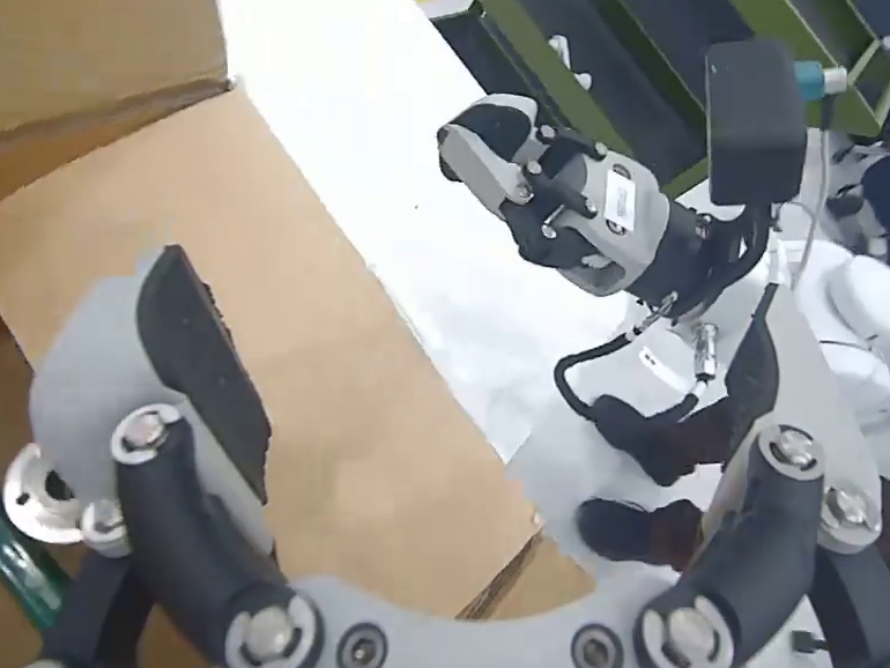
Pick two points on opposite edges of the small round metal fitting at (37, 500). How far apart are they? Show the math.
Actual size ≈ 4.9 cm
Opposite edges: (10, 464), (70, 545)
Size in pixels = √((70 − 10)² + (545 − 464)²) = 101 px
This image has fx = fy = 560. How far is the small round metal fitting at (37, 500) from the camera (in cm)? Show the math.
Depth = focal length × actual size / size in pixels = 560 × 4.9 / 101 = 27.2 cm
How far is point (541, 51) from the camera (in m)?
0.934
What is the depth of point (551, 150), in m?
0.289
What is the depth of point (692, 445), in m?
1.156
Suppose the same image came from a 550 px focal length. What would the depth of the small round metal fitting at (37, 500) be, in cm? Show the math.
Depth = focal length × actual size / size in pixels = 550 × 4.9 / 101 = 26.7 cm
